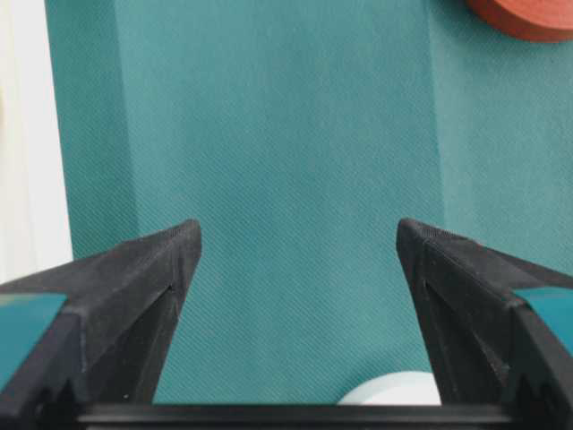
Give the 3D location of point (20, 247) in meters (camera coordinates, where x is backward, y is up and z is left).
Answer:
(-0.215, -0.014, 0.097)

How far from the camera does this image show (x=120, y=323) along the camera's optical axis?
0.357 feet

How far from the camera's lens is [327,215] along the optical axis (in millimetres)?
215

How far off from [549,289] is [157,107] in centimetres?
15.7

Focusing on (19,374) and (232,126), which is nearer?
(19,374)

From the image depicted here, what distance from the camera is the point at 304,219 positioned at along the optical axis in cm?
21.5

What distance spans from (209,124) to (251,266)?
56mm

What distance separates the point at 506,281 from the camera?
107 mm

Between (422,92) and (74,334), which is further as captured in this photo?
(422,92)

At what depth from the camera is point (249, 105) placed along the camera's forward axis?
21.6cm

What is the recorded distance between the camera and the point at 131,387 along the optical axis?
124 millimetres

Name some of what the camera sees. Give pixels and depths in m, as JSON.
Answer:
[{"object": "red-orange roll", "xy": [528, 19], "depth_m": 0.196}, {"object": "white roll", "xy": [394, 392], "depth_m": 0.201}]

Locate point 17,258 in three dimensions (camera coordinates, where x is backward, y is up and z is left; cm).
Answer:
(-21.5, -1.8, 9.8)

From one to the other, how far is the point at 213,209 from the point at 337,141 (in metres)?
0.053

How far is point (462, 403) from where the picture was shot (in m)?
0.120

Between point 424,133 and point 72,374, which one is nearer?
point 72,374

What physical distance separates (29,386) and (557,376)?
0.239 feet

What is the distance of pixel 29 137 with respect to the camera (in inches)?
6.98
